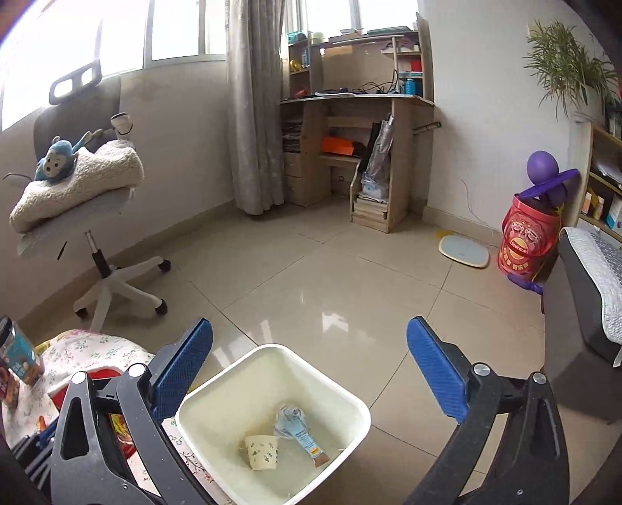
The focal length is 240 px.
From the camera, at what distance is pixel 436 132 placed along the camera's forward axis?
1.043 meters

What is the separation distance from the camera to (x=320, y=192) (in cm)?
164.5

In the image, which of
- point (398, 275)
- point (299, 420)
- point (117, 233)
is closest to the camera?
point (299, 420)

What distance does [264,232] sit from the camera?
4.247ft

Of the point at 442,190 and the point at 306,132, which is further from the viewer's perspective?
the point at 306,132

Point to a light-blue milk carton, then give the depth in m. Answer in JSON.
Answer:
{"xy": [301, 433], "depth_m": 0.363}

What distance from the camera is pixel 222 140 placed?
1.332m

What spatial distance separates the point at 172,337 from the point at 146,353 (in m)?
0.376

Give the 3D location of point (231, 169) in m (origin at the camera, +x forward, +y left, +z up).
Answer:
(1.345, 0.486, 0.517)

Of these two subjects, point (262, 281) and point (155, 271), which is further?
point (155, 271)

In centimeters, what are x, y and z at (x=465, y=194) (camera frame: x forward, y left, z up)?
(108.1, -83.8, 32.2)

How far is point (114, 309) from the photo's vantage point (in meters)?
0.782

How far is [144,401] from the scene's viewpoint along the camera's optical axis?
49 millimetres

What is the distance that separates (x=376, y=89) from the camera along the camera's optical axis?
3.709ft

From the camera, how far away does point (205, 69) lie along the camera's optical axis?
102.4 cm

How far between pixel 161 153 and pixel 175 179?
190 mm

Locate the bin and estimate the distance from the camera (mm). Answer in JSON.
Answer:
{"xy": [202, 407], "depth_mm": 293}

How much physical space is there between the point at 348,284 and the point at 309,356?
1.157 feet

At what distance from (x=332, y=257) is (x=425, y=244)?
488 millimetres
